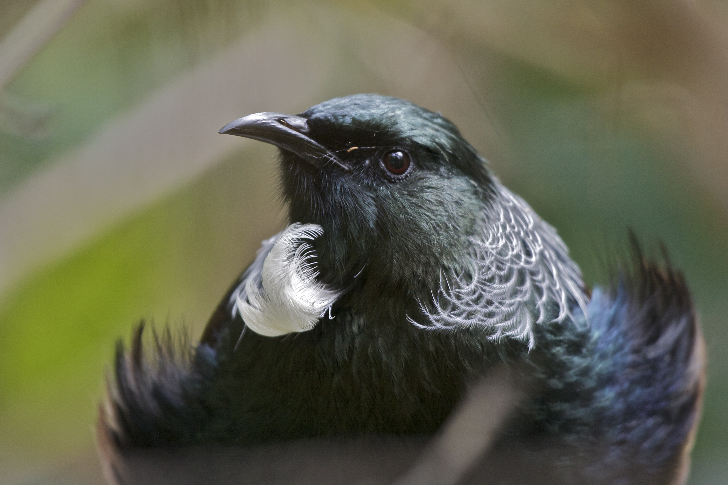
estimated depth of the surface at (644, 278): 0.228 m
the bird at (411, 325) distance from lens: 0.177 m
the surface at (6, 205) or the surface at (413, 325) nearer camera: the surface at (413, 325)
